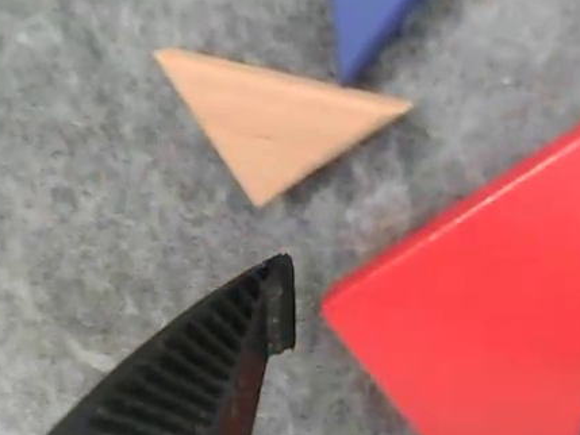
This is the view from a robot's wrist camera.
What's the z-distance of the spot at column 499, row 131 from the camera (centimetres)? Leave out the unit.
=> 10.3
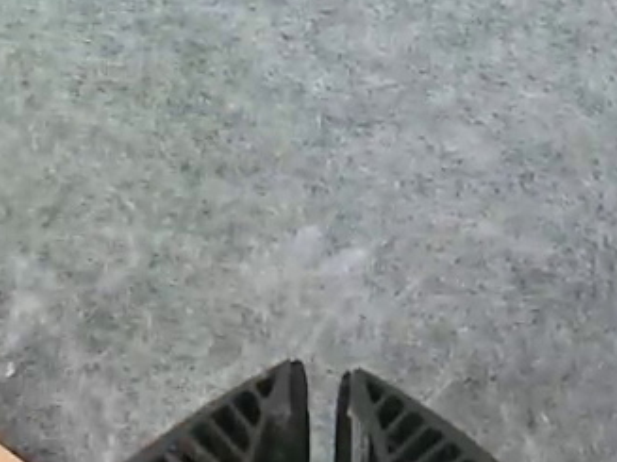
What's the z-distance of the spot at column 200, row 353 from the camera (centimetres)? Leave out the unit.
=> 22.8
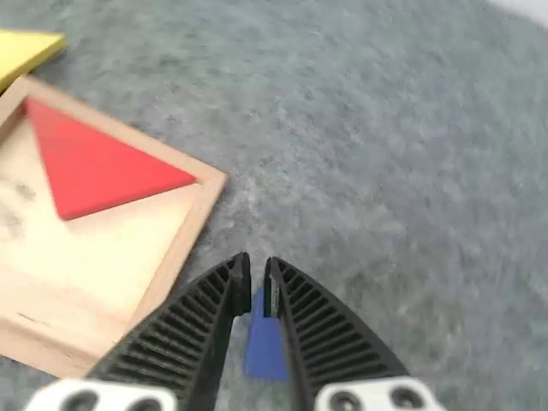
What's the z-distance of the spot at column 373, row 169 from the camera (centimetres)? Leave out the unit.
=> 24.1
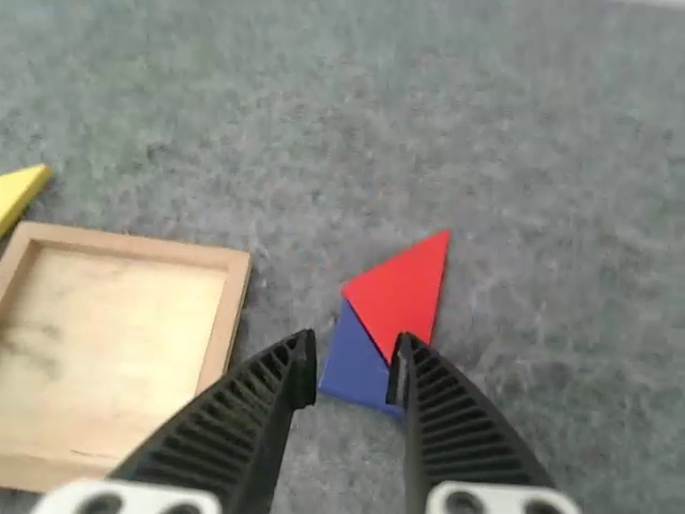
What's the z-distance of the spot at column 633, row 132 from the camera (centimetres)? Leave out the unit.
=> 29.8
